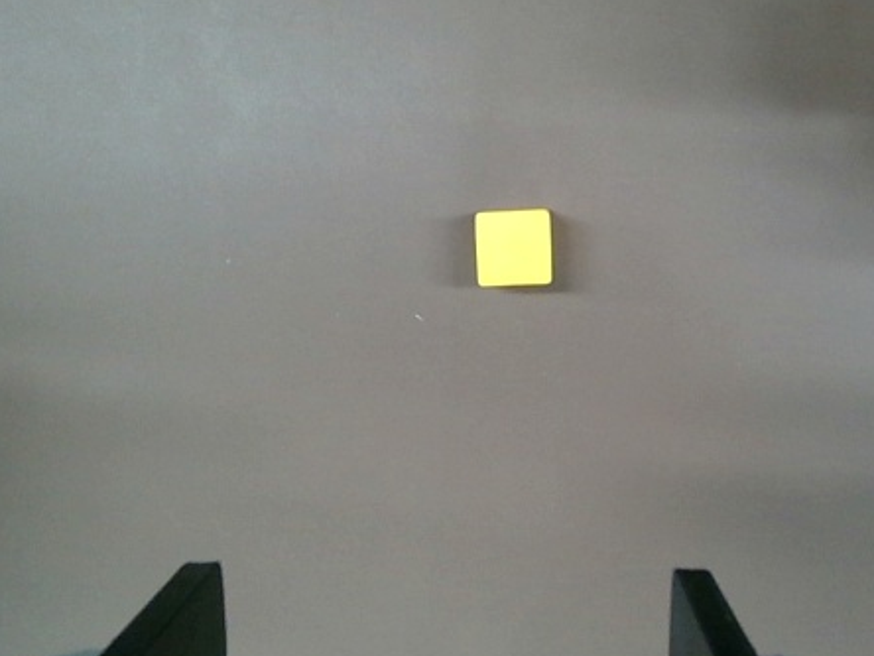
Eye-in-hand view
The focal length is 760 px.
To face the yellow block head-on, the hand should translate 18 millimetres to the right and 67 millimetres up.
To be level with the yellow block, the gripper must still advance 352 millimetres.
